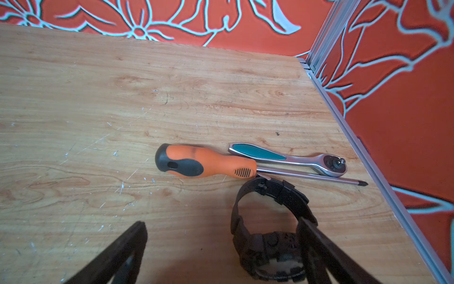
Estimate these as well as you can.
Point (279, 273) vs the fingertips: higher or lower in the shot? lower
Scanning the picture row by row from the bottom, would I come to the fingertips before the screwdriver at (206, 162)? yes
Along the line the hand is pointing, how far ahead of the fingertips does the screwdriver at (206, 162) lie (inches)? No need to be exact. about 3 in
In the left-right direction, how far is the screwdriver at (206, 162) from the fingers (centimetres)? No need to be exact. 2 cm to the left
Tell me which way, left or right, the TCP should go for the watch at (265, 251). right
